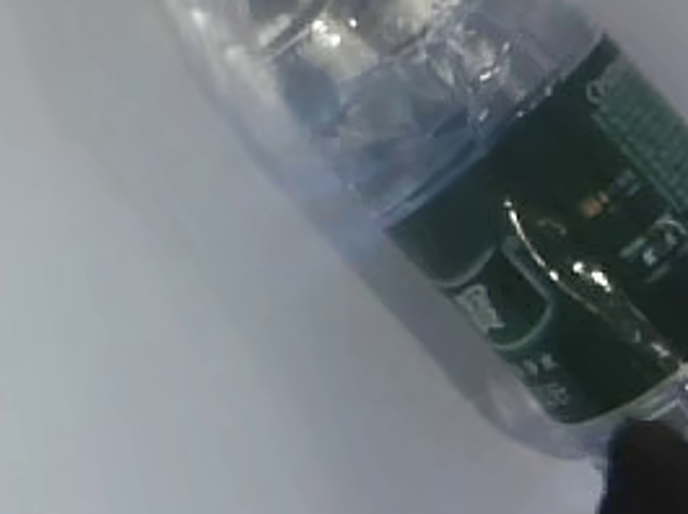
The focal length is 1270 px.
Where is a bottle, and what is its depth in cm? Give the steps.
Position in the image: (380, 40)
Edge pixels: (385, 233), (580, 14)
Apparent span = √((580 - 385)² + (233 - 14)²) = 293 px
True span ≈ 5.7 cm
Depth = focal length × true span / apparent span = 1270 × 5.7 / 293 = 24.7 cm
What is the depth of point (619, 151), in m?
0.236
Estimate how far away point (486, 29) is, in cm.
23.9
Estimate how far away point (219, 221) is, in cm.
28.7
